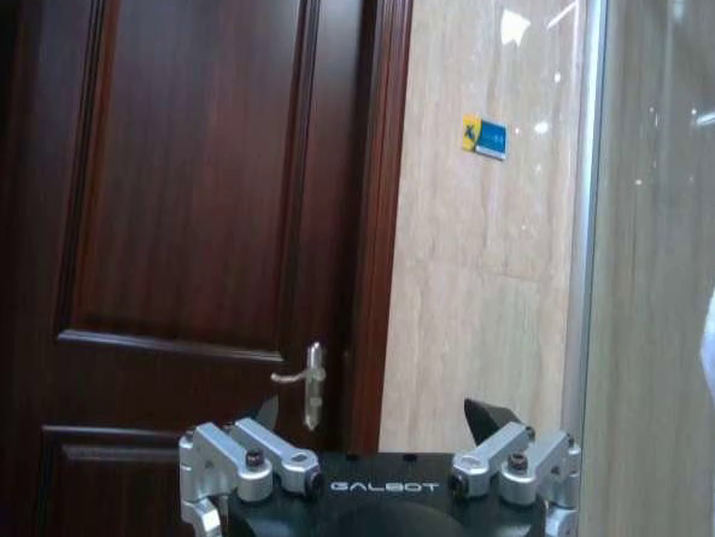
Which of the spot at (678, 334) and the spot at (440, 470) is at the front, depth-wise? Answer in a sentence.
The spot at (678, 334) and the spot at (440, 470) differ in depth, and the closer of them is the spot at (440, 470).
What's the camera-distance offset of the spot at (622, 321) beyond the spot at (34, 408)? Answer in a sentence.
Subtracting the depth of the spot at (34, 408) from that of the spot at (622, 321) gives 247 millimetres.
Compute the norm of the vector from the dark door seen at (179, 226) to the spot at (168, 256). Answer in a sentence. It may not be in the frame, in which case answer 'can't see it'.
The distance from the dark door seen at (179, 226) to the spot at (168, 256) is 52 millimetres.
